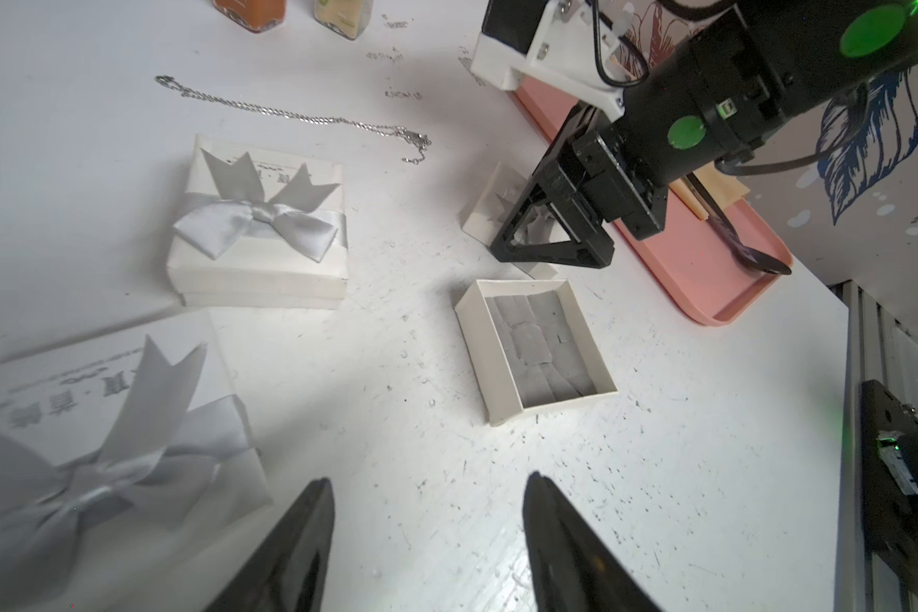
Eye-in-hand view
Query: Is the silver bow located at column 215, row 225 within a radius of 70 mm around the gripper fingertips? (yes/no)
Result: No
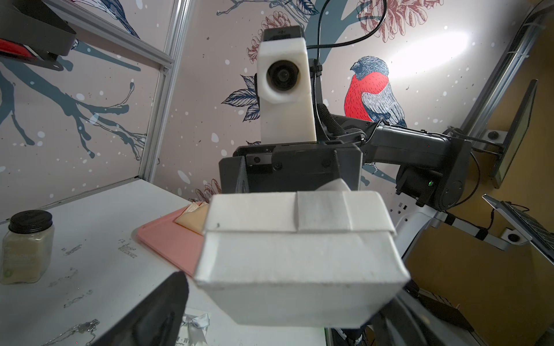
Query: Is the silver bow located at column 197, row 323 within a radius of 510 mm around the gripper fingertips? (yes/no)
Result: Yes
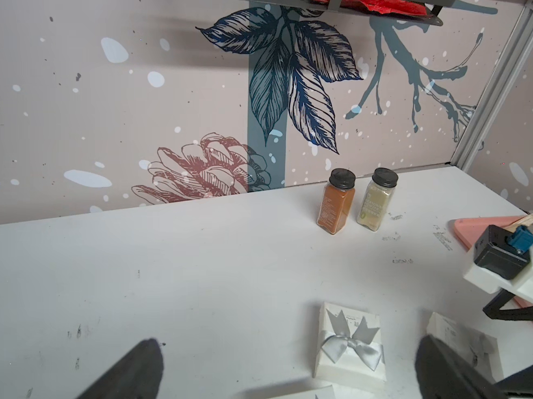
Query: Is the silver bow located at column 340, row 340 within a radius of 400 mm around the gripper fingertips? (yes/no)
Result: Yes
